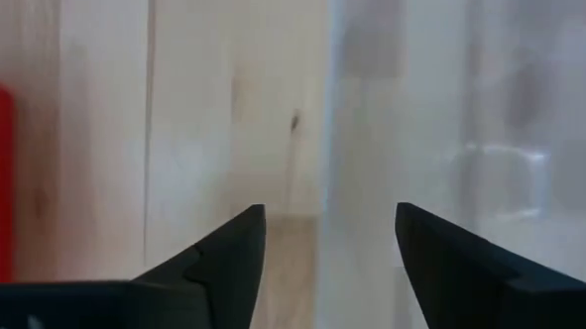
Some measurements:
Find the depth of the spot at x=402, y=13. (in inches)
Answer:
6.5
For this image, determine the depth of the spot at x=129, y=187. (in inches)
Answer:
6.5
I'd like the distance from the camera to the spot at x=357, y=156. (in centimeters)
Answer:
16.7
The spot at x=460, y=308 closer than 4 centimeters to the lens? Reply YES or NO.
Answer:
NO
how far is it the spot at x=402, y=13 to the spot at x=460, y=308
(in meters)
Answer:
0.148
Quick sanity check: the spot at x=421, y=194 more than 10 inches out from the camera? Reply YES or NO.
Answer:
NO
